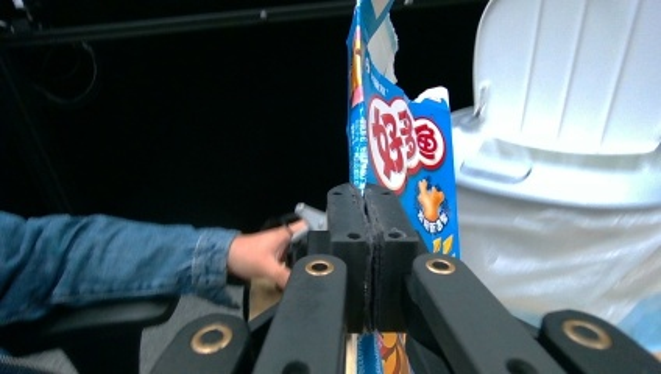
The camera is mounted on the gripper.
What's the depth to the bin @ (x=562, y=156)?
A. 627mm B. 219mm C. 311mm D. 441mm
C.
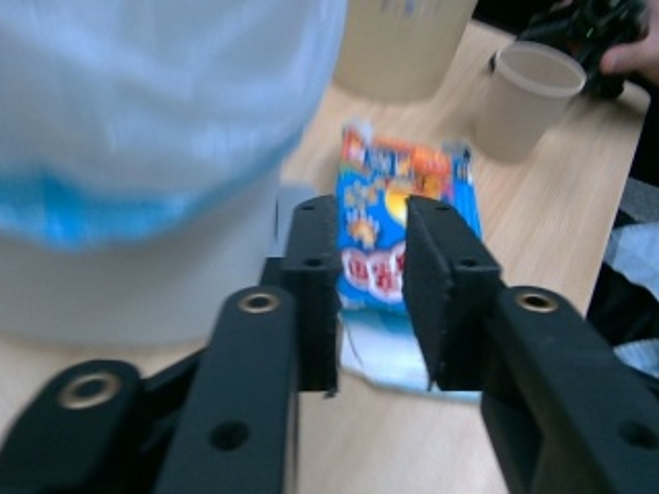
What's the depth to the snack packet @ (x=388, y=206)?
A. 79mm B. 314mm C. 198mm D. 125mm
B.
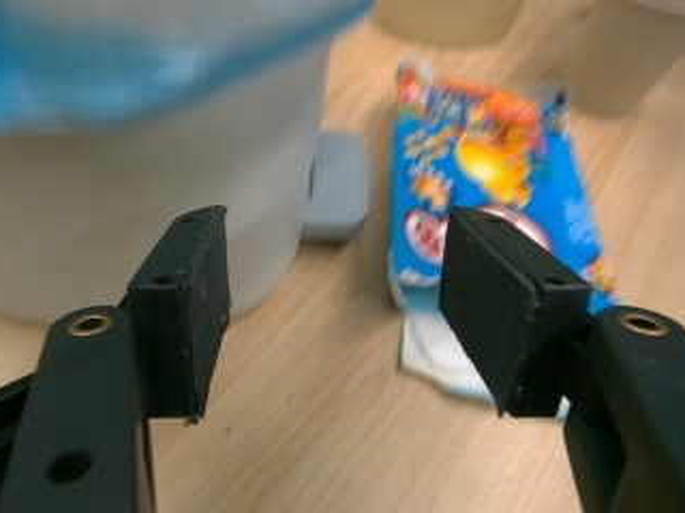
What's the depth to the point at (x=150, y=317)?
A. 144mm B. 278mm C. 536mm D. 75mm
D.
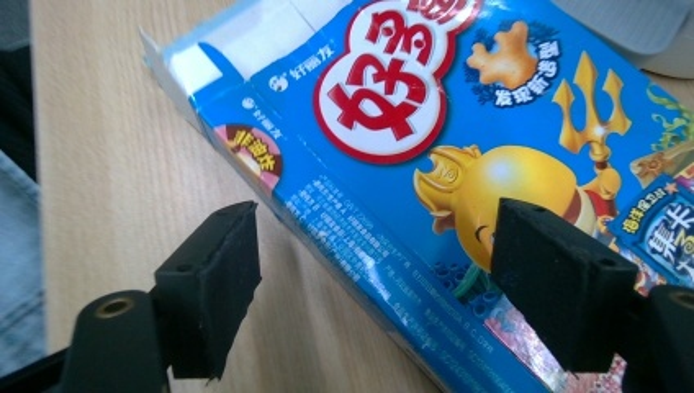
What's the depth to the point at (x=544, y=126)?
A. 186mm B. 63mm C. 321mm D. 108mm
D.
